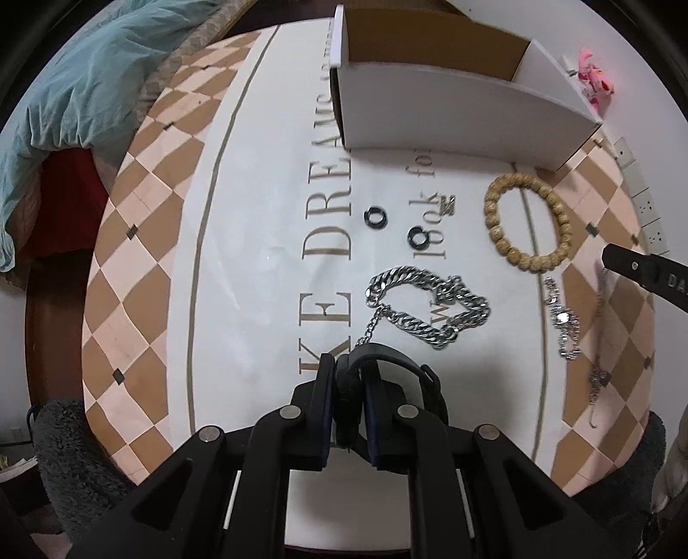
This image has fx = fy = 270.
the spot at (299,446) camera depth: 2.7 inches
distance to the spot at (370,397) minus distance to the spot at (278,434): 0.8 inches
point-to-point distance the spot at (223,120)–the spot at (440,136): 7.1 inches
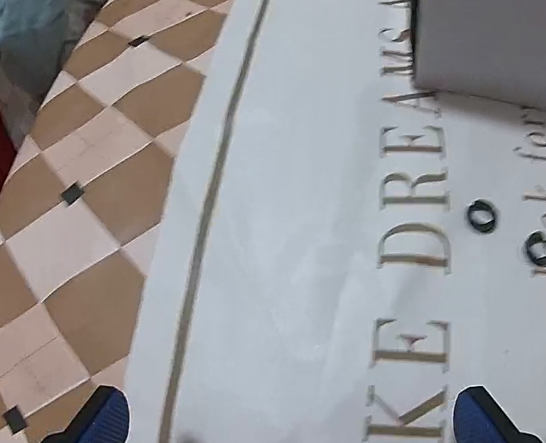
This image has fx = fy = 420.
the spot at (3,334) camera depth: 6.8 inches
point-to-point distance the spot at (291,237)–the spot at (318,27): 5.4 inches
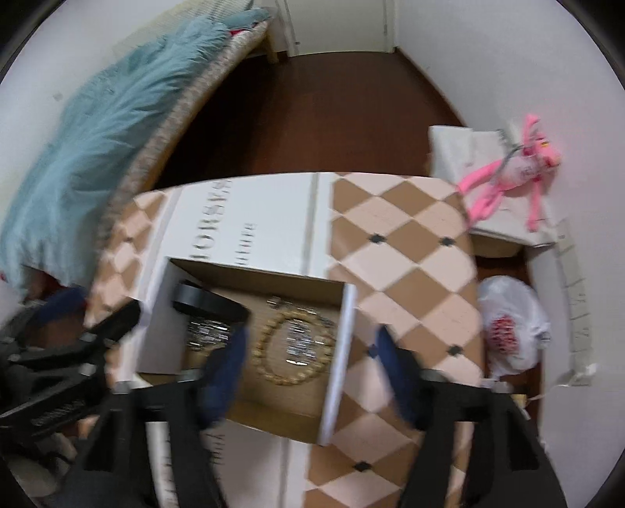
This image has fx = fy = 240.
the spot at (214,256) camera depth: 11.0 inches
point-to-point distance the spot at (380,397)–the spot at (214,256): 9.5 inches
